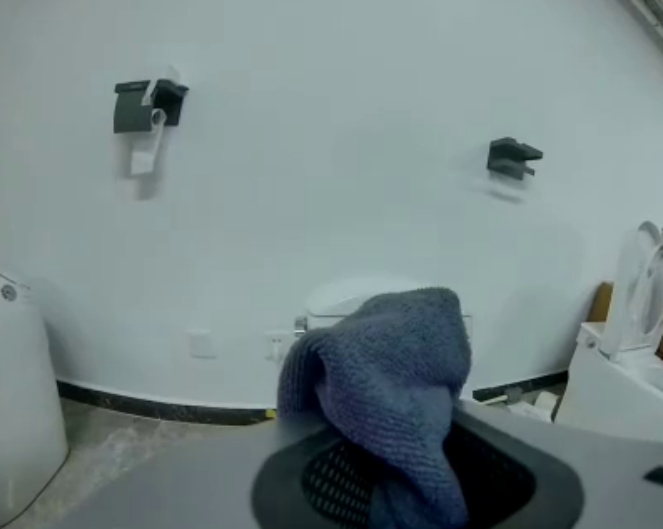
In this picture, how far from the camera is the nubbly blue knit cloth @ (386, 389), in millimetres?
about 72 millimetres

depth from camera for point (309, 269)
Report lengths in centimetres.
about 77.1 centimetres

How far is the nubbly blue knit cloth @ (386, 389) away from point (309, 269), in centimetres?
about 70.4 centimetres

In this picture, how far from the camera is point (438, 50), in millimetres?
about 623 millimetres

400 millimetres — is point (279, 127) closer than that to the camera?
no

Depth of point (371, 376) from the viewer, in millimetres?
about 74 millimetres

